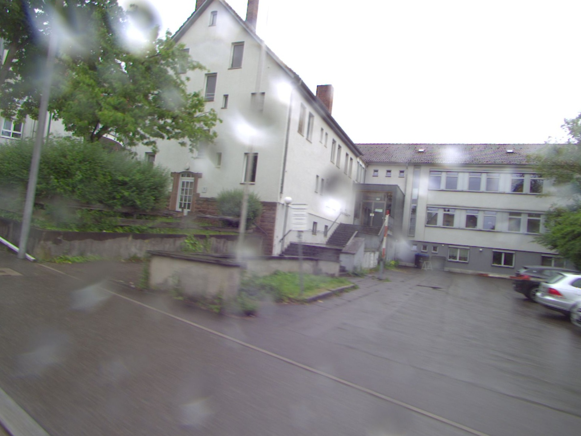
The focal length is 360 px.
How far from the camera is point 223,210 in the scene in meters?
16.8

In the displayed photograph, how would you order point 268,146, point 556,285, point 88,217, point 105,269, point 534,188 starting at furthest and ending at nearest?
point 534,188, point 268,146, point 556,285, point 88,217, point 105,269

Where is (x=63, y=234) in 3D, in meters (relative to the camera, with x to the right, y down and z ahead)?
(-5.27, 0.38, 8.68)

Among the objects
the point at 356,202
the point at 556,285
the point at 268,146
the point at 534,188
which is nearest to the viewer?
the point at 556,285

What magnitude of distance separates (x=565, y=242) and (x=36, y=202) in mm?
24721

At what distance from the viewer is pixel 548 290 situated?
10639 mm

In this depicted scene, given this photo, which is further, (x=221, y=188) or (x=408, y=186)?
(x=408, y=186)

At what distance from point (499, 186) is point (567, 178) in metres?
8.39

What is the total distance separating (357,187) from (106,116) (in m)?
24.2

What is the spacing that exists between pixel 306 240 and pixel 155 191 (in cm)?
1232

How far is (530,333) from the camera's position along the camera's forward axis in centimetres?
807

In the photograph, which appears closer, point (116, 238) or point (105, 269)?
point (105, 269)

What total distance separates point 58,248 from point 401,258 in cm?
3005

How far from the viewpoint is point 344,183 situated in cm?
2913

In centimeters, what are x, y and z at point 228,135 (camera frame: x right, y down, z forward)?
(-344, -440, 2038)

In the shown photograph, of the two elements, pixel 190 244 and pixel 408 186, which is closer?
pixel 190 244

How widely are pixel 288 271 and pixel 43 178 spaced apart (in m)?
7.24

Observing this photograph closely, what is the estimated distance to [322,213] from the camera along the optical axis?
81.7 feet

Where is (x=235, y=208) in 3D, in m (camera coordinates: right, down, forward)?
(-2.47, -0.40, 16.51)

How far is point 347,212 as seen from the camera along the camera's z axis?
30.6 m

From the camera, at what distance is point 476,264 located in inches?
1222

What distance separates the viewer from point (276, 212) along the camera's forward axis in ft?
60.8

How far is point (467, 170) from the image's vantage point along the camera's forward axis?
32051 millimetres
